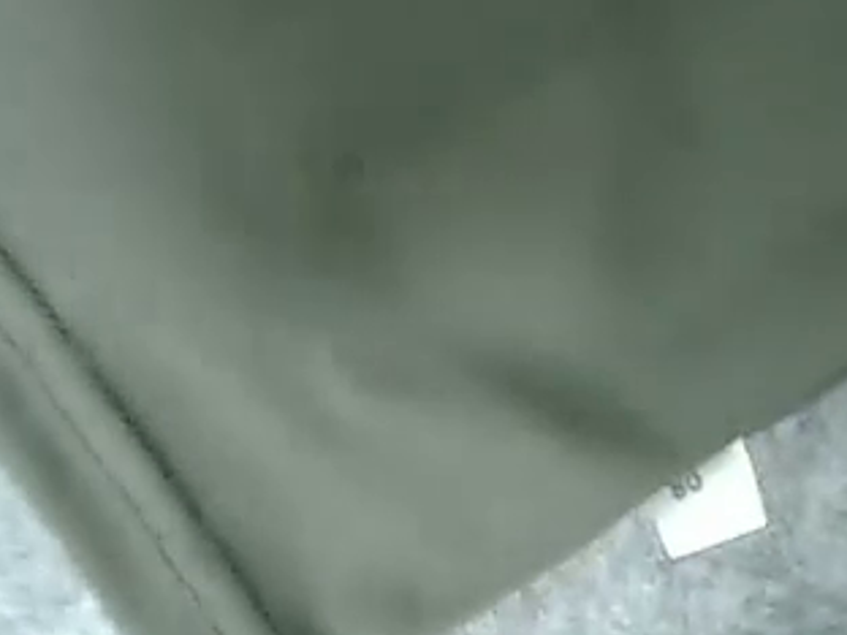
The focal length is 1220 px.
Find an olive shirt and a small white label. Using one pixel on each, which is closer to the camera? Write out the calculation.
Olive shirt: at (416, 199), depth ≈ 16.1 cm
Small white label: at (712, 497), depth ≈ 19.1 cm
Depths: 16.1 < 19.1
Closer to the camera: olive shirt
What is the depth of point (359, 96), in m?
0.17
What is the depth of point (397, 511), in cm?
17.7
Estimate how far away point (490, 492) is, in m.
0.18
